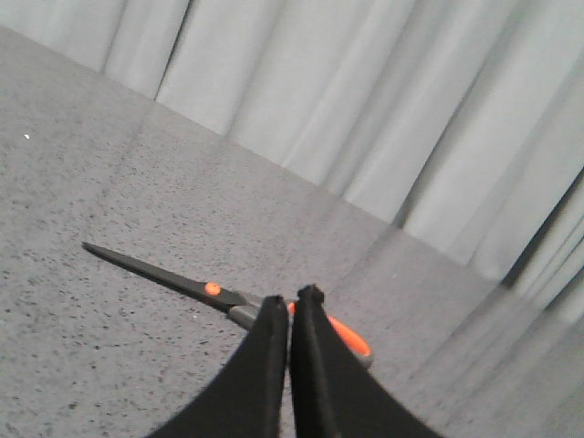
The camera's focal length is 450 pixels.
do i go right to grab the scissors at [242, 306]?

no

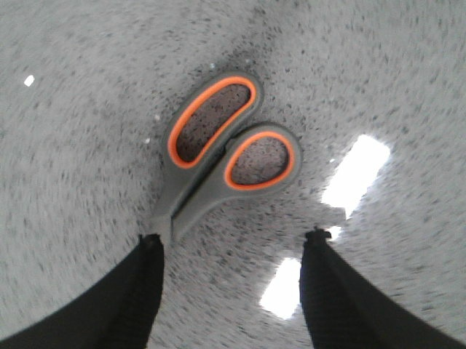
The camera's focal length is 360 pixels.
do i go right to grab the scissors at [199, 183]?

no

